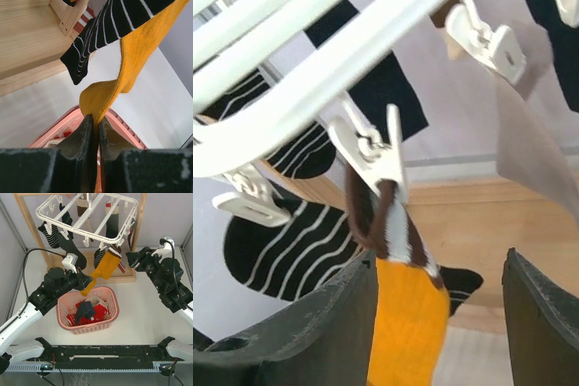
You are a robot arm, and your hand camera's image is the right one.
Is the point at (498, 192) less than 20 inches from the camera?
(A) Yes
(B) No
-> (B)
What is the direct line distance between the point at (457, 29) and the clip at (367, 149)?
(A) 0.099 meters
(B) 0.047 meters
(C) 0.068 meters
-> (C)
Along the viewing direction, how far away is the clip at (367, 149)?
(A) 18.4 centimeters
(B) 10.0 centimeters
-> (A)
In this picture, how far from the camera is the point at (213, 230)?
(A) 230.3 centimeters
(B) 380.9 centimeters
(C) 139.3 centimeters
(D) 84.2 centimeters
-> (D)
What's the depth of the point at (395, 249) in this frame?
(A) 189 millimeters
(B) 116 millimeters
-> (A)
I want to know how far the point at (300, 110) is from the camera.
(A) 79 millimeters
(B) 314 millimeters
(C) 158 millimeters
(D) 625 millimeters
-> (C)
